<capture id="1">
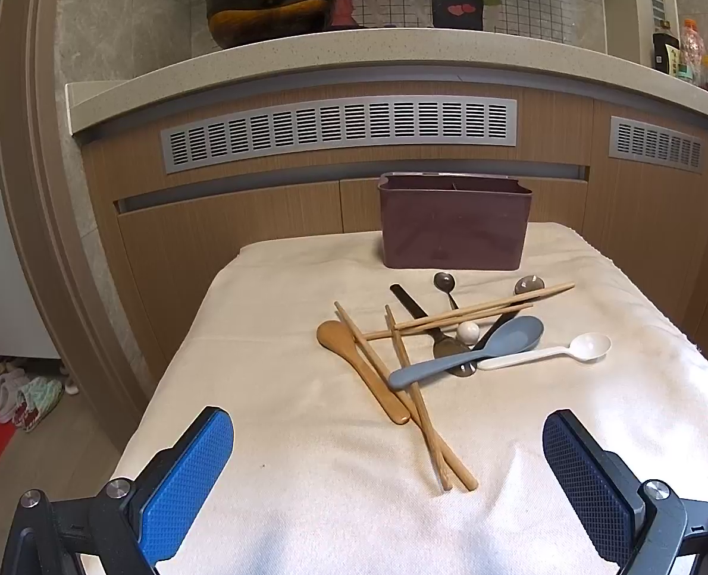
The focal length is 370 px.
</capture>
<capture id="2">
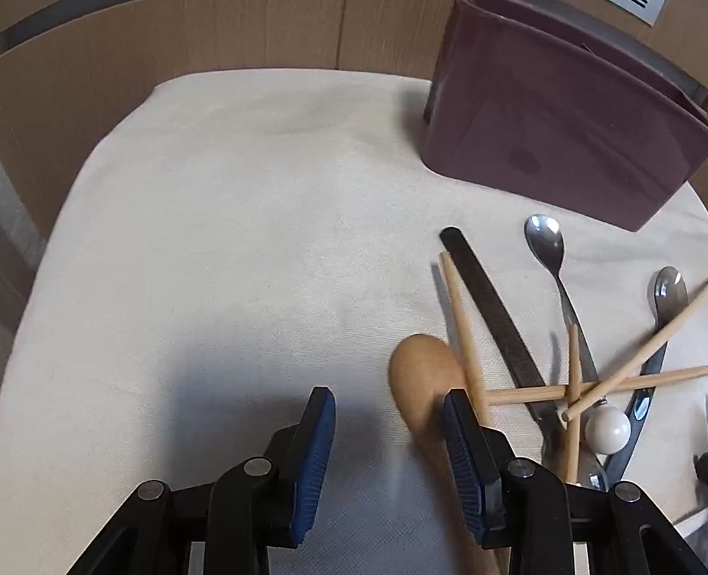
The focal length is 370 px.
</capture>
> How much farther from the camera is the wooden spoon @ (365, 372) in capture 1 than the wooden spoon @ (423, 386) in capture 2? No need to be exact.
16 cm
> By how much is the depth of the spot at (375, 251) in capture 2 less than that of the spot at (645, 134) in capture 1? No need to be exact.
31 cm
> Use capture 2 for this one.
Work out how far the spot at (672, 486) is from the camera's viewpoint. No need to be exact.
11 cm
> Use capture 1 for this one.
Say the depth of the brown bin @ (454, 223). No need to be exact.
42 cm
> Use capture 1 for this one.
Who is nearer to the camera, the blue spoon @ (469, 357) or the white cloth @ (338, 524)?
The white cloth
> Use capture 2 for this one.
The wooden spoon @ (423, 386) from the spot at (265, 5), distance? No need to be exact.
32 cm
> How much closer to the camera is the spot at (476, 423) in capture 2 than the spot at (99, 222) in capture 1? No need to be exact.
51 cm
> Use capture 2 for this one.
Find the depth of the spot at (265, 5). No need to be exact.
24 cm
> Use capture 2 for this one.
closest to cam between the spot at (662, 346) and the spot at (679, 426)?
The spot at (679, 426)
